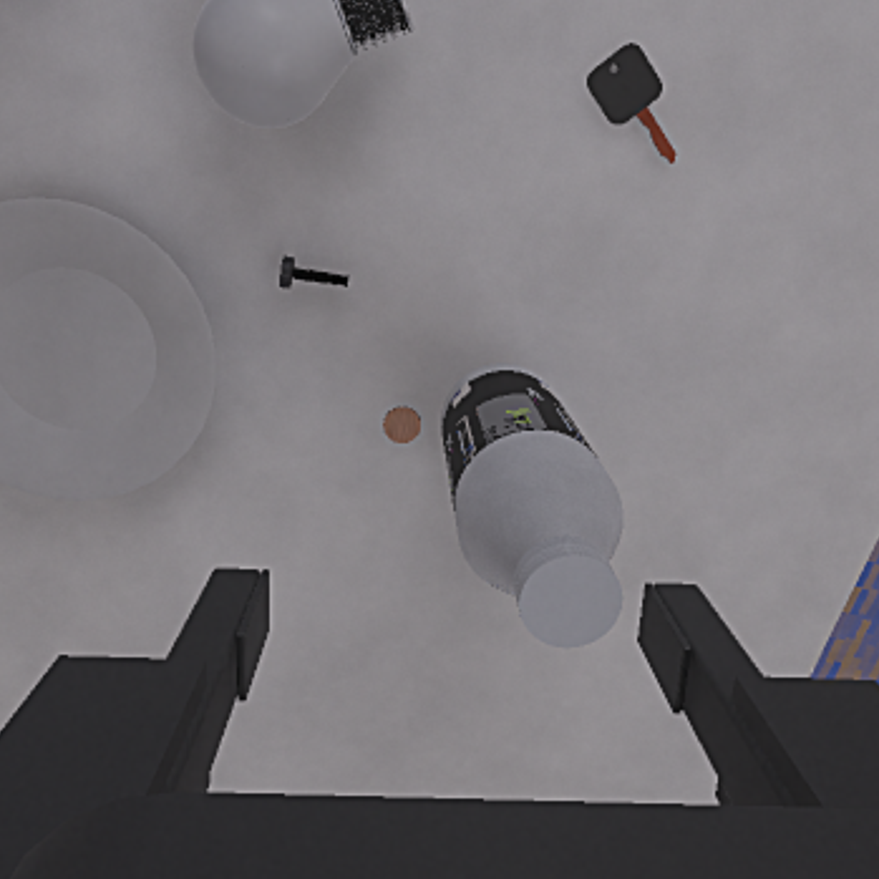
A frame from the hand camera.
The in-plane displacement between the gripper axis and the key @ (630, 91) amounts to 8.8 centimetres right and 11.2 centimetres up.
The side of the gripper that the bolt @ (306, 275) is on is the left.
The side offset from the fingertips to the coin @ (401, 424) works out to 1.4 centimetres left.
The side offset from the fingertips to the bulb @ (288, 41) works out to 5.3 centimetres left.
